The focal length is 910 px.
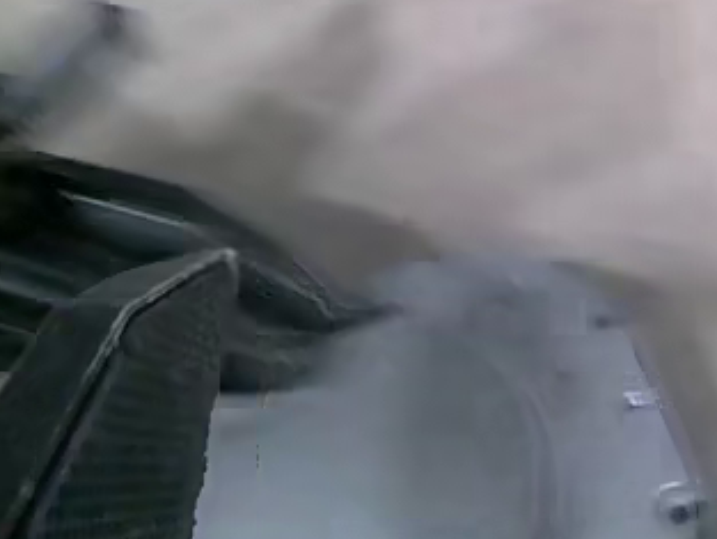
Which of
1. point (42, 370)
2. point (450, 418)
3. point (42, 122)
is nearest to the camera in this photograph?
point (42, 370)

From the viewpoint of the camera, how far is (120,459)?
0.074 metres

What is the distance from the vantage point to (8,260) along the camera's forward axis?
17.5 cm

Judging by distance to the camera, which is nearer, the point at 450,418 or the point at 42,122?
the point at 450,418

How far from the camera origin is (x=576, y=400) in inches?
5.82

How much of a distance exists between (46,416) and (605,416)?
9.9 cm

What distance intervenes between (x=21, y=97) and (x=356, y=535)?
10.9 centimetres

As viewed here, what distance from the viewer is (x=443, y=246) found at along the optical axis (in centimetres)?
21.9

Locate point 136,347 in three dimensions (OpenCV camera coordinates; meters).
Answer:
(-0.018, 0.006, 0.077)

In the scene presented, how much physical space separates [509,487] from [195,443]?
0.064 m

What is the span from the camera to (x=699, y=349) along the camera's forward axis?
16.6 centimetres

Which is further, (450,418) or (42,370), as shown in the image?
(450,418)

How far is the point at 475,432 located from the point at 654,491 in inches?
1.16

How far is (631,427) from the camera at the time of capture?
14.4 centimetres

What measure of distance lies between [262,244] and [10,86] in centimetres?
6.4

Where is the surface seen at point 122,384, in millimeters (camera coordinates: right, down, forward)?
(-18, 9, 74)

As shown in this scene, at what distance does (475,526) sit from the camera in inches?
5.55

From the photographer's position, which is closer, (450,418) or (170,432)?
(170,432)

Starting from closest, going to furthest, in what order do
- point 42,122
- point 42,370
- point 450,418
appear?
point 42,370
point 450,418
point 42,122

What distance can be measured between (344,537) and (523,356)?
0.134 ft

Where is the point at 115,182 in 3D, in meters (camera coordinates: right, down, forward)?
(-0.046, -0.017, 0.179)

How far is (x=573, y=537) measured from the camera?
13.7 cm

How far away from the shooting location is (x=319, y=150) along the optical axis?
0.270 metres
